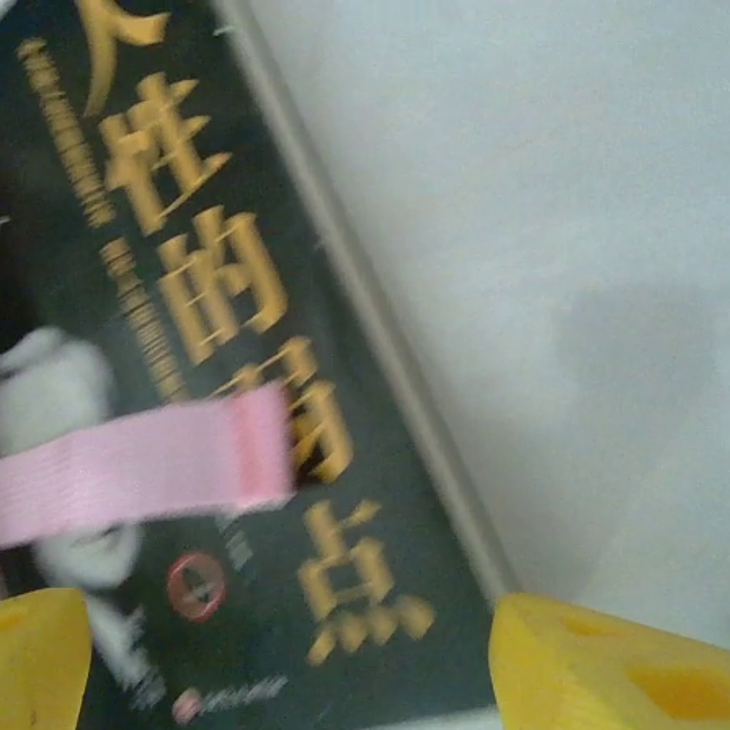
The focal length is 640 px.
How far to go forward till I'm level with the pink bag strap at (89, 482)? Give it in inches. The forward offset of the pink bag strap at (89, 482) from the gripper's fingertips along the approach axis is 2.9 in.
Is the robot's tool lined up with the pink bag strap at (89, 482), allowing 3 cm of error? No
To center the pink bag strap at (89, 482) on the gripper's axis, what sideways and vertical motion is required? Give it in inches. In the gripper frame, pointing the fingers straight at the pink bag strap at (89, 482) calls for a shift of 2.1 in left and 1.0 in down.
